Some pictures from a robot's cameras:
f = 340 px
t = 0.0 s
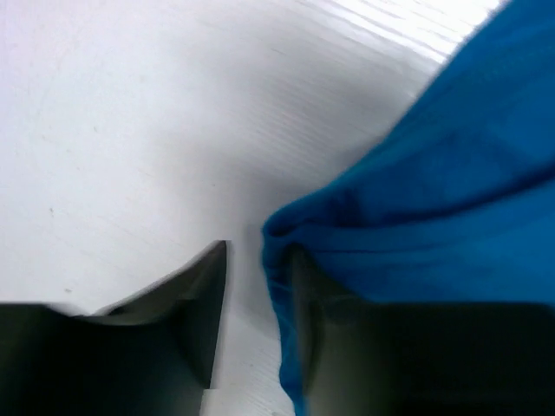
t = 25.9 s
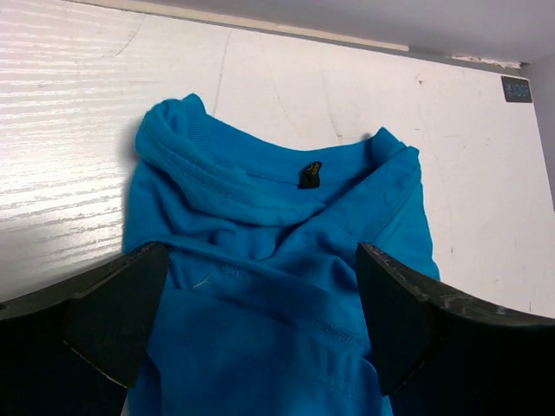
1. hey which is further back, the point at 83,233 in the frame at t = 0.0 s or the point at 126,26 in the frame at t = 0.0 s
point at 83,233 in the frame at t = 0.0 s
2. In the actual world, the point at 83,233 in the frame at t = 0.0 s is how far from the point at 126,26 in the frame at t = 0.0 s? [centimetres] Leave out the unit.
12.8
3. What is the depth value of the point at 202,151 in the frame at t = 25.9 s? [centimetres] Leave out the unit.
15.7
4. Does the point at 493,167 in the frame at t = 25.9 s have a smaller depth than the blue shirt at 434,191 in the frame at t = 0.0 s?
no
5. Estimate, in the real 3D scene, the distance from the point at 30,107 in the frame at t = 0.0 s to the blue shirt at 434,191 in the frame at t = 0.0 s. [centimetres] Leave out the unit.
21.5
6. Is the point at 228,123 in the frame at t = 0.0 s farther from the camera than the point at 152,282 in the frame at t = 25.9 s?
yes
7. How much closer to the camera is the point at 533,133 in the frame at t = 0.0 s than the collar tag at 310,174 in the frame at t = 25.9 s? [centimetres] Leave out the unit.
6.9
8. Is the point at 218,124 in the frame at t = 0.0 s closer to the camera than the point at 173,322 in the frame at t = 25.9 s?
no
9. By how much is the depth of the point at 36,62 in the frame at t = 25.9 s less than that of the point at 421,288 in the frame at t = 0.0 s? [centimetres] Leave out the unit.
2.3
